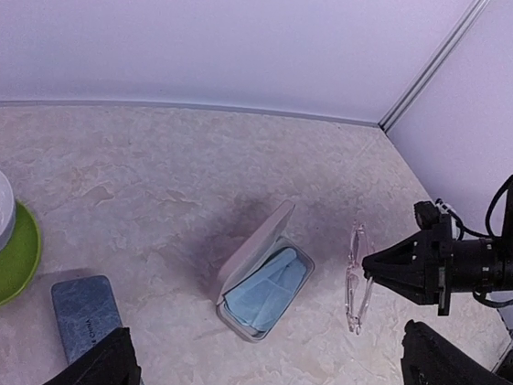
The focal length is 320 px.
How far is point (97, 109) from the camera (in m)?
0.491
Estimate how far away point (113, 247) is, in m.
0.363
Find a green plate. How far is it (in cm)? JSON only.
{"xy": [3, 277], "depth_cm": 26.8}
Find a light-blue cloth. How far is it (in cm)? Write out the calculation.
Pixel: (261, 298)
Opposite edges: (255, 272), (285, 309)
Size in the image = sqrt((285 - 255)**2 + (309 - 272)**2) = 48 px
True size ~ 6.3 cm
Distance = focal length * true size / size in the image = 320 * 6.3 / 48 = 42.0 cm
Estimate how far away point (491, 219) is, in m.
0.714
